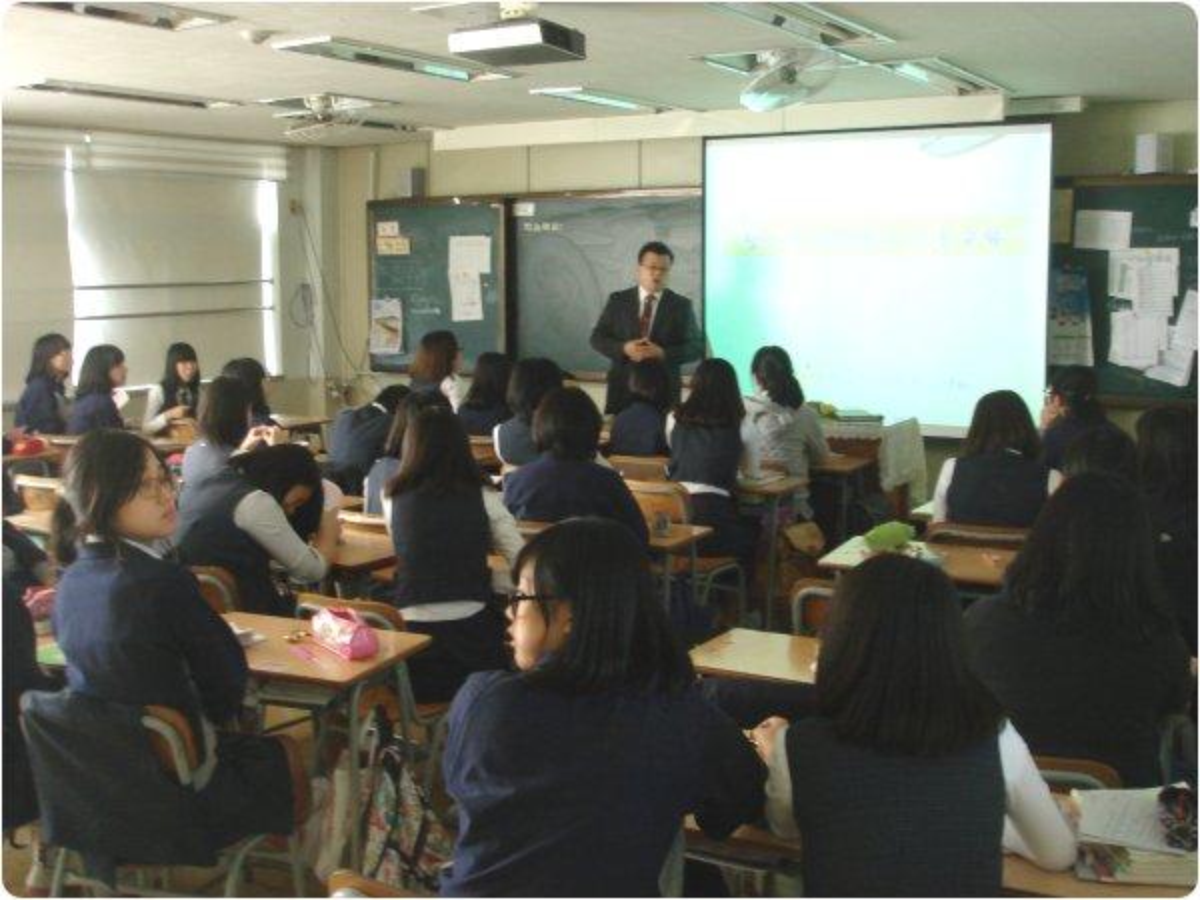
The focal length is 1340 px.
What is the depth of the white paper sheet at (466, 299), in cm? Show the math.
Edge pixels: (465, 271), (468, 322)
Physical span ≈ 35.7 cm
Apparent span = √((468 - 465)² + (322 - 271)²) = 51 px
Depth = focal length × physical span / apparent span = 1340 × 35.7 / 51 = 938.0 cm
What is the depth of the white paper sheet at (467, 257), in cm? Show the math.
Edge pixels: (447, 254), (492, 254)
Physical span ≈ 31.0 cm
Apparent span = 492 - 447 = 45 px
Depth = focal length × physical span / apparent span = 1340 × 31.0 / 45 = 923.1 cm
